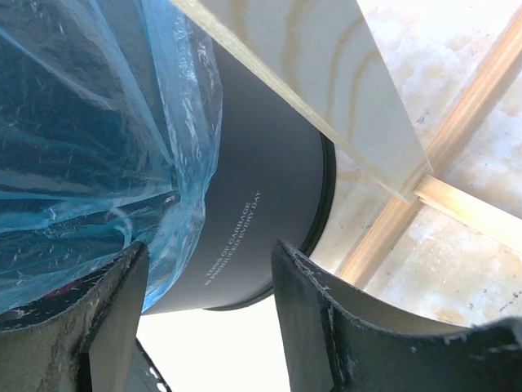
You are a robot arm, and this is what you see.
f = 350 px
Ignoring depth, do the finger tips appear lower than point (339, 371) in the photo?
No.
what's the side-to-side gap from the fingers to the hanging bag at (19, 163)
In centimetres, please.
Left: 6.3 centimeters.
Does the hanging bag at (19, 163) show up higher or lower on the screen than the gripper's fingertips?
Higher.
